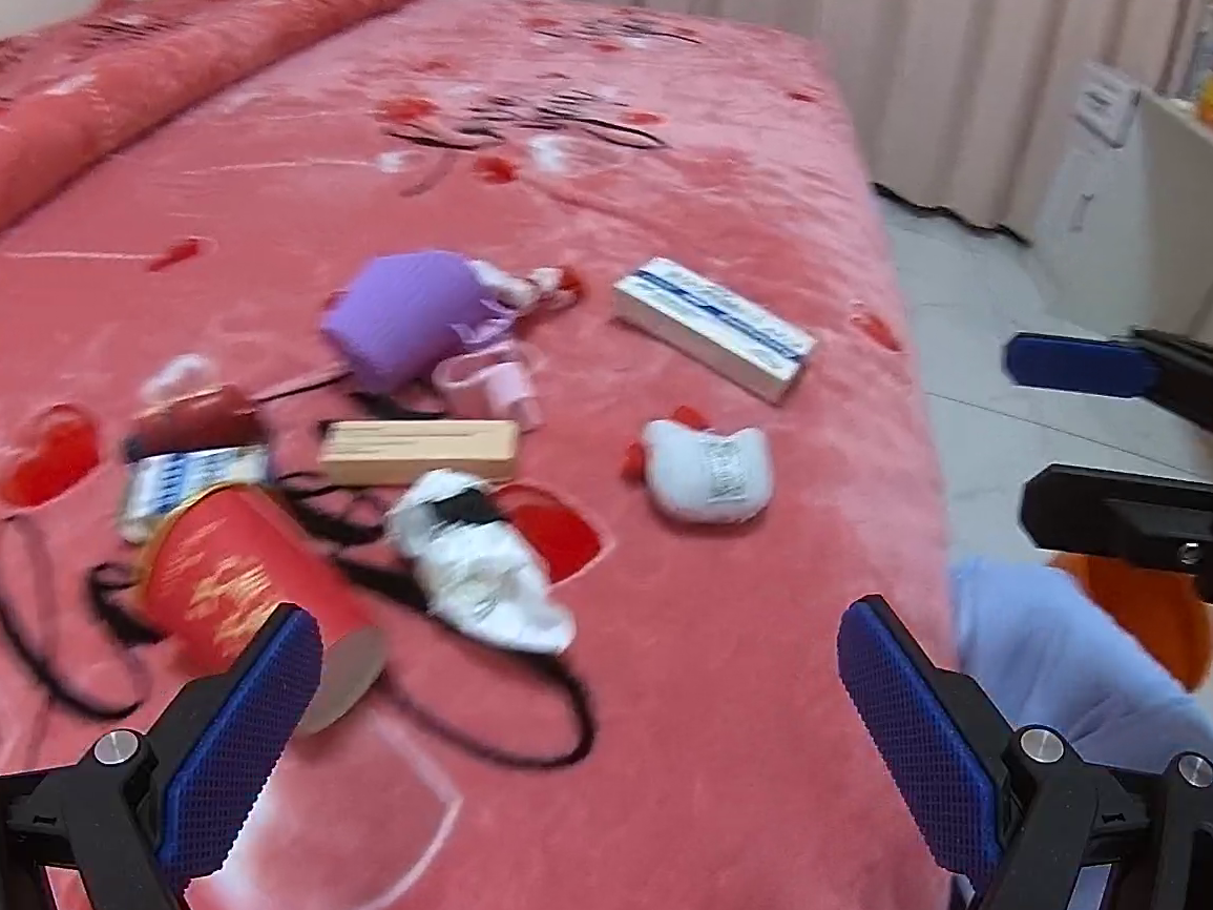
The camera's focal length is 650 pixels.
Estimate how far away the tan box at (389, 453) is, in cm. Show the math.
Actual size ≈ 9.3 cm
Edge pixels: (319, 453), (517, 453)
Size in the image = 517 - 319 = 198 px
Distance from the camera = focal length * actual size / size in the image = 650 * 9.3 / 198 = 30.5 cm
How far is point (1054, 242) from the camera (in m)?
1.386
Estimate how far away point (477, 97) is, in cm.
71.6
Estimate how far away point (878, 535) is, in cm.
29.4
